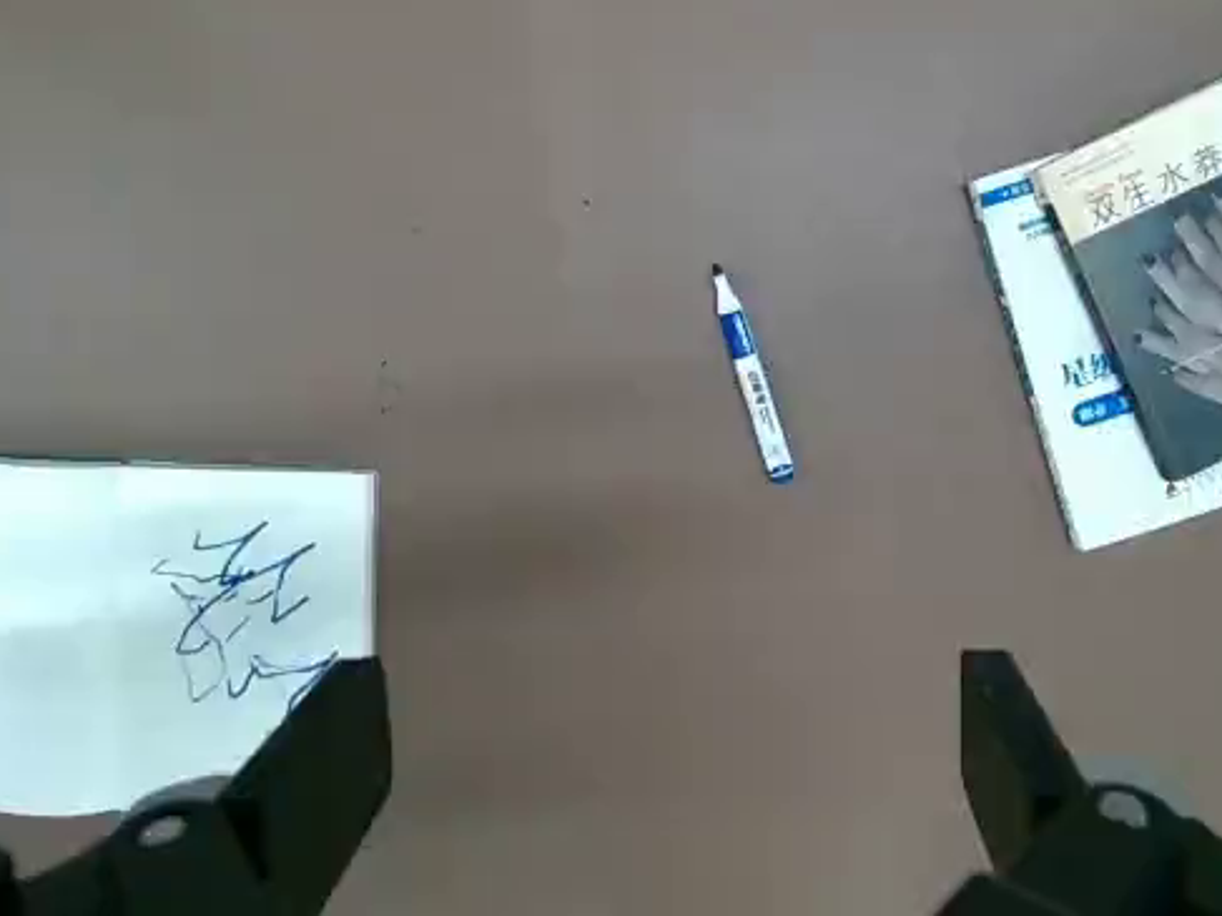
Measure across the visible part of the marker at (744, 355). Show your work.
Physical span ≈ 13.8 cm
Opposite edges: (716, 264), (784, 482)
Span in pixels = √((784 - 716)² + (482 - 264)²) = 228 px
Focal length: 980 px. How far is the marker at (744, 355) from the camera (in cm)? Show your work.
Depth = focal length × physical span / span in pixels = 980 × 13.8 / 228 = 59.3 cm
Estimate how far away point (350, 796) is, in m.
0.126
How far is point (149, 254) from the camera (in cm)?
57.8
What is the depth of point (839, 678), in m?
0.605
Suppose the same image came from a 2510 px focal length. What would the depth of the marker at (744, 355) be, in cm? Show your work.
Depth = focal length × physical span / span in pixels = 2510 × 13.8 / 228 = 151.9 cm
